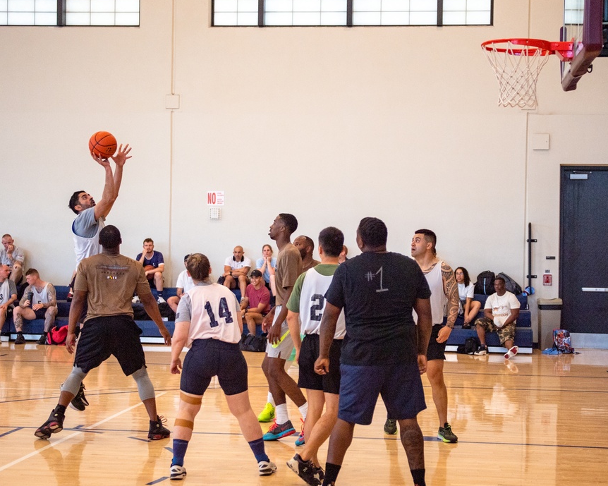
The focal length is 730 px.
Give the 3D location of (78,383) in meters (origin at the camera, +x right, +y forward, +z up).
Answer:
(-1.82, 5.94, -1.14)

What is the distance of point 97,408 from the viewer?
713 cm

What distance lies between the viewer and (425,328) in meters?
4.43

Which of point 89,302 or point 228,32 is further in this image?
point 228,32

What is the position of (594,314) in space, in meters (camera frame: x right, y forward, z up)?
(5.13, 12.82, -1.26)

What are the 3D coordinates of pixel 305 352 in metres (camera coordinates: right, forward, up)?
(0.01, 4.99, -0.75)

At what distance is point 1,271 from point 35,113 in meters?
3.13

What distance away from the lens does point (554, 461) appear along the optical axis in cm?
537

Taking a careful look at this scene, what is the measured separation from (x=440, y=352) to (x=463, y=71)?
8.40 meters

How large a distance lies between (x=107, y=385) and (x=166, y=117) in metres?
6.59

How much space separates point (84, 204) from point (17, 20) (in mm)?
9498

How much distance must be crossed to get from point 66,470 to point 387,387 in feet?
7.85

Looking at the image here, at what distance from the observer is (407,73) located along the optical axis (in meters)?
13.2

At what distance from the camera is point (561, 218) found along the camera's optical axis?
12870 millimetres

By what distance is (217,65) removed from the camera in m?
13.6

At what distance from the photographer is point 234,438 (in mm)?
6045

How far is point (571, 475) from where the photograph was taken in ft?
16.4

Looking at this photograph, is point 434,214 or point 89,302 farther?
point 434,214

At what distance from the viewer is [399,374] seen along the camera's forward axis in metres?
4.20

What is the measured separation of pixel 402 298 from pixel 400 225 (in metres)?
9.10
